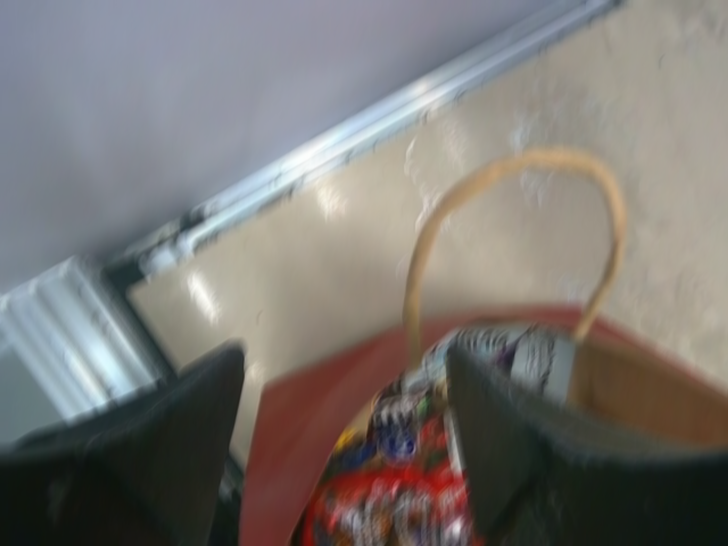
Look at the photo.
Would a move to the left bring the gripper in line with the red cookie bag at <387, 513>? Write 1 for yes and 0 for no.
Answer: 0
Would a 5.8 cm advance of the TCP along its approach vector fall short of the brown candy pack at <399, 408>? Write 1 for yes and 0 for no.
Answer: 1
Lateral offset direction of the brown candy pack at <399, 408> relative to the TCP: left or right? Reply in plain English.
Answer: Hmm, right.
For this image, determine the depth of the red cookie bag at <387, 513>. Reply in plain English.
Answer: Approximately 33.8 cm.
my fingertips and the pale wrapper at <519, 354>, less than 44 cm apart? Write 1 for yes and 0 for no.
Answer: 1
